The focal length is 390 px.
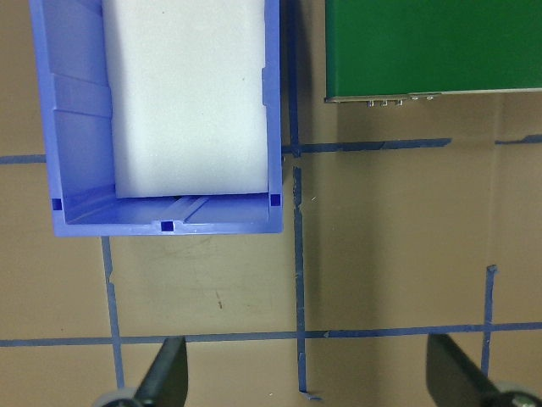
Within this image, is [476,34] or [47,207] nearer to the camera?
[476,34]

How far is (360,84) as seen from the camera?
0.380 meters

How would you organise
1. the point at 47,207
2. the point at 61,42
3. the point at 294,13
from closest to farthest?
the point at 61,42, the point at 294,13, the point at 47,207

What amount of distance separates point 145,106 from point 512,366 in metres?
0.558

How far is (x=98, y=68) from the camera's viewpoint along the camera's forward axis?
1.333 ft

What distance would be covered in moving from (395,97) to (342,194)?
0.132 m

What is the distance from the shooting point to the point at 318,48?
442 mm

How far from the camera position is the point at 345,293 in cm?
49.4

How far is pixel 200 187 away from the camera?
440 mm

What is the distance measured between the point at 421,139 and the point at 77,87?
0.370 meters

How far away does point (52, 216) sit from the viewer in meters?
0.350

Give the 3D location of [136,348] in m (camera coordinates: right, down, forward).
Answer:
(-0.181, 0.189, 0.513)

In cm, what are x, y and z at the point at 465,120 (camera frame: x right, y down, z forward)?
(22.1, -9.6, 45.4)

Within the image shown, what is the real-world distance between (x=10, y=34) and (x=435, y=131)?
50.2 cm

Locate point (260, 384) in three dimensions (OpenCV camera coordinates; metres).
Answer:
(-0.019, 0.239, 0.519)

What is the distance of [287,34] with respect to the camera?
44.0 cm

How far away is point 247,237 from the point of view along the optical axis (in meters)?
0.484

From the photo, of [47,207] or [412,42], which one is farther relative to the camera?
[47,207]

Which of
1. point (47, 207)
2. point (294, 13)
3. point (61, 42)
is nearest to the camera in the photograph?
point (61, 42)

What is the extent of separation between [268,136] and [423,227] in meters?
0.245

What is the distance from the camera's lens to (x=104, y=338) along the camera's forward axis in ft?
1.682

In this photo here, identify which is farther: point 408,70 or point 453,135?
point 453,135

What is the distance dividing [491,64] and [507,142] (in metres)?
0.121
